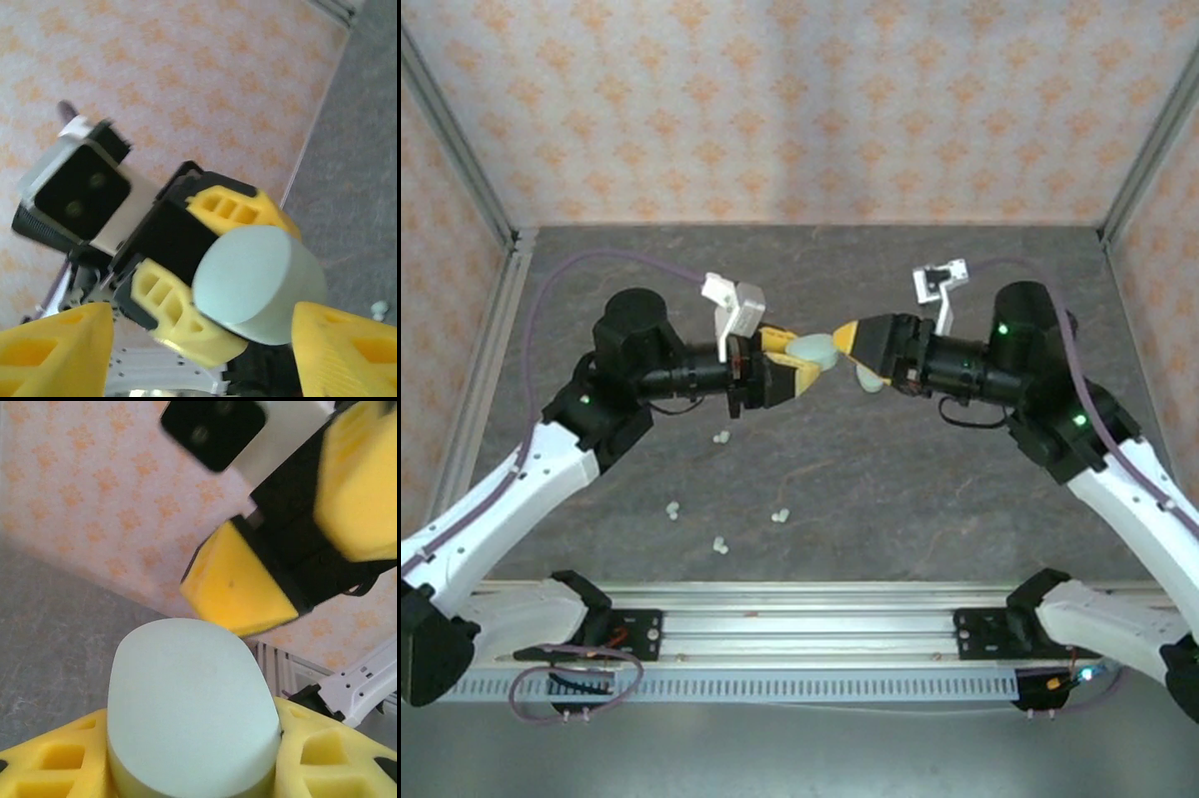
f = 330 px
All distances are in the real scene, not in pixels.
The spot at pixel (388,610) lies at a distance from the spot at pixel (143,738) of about seventy-seven centimetres.
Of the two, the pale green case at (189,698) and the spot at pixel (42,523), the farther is the spot at pixel (42,523).
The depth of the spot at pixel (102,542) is seventy-five centimetres.
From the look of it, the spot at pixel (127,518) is seventy-two centimetres from the camera.
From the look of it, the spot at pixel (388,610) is seventy-one centimetres from the camera.
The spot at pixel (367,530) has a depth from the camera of eight centimetres.
